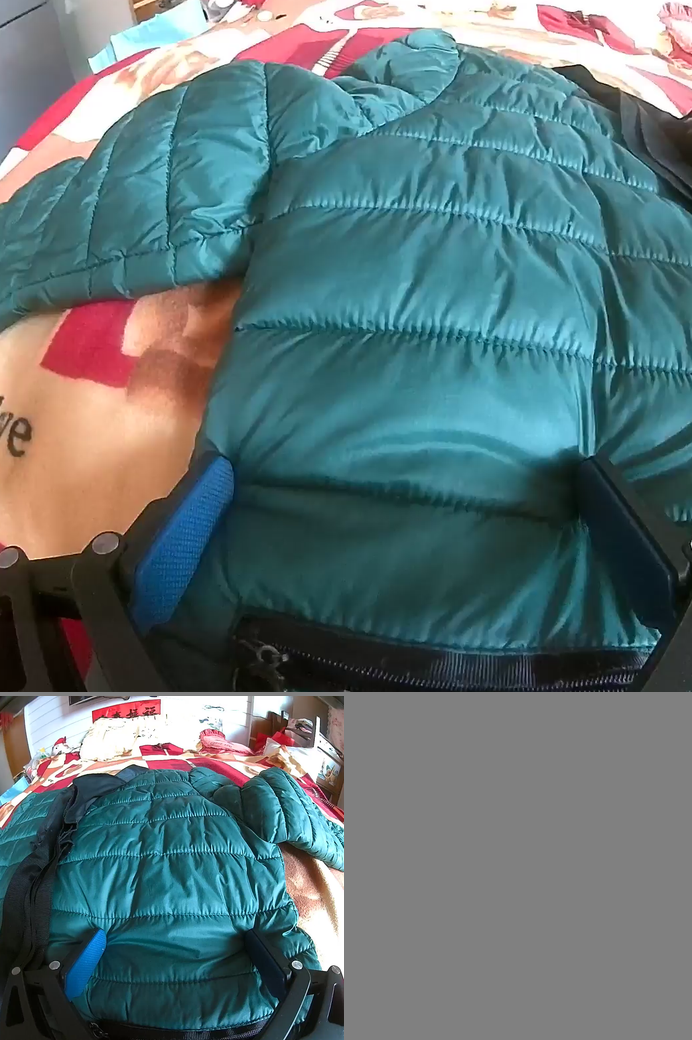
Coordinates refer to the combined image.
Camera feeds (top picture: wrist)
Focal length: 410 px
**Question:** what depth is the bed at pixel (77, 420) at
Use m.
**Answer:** 0.140m.

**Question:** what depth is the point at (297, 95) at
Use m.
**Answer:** 0.175m.

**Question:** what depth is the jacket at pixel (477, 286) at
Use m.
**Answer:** 0.115m.

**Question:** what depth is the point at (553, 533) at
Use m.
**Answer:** 0.079m.

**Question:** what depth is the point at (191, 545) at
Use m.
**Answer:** 0.081m.

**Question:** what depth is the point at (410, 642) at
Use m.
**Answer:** 0.068m.

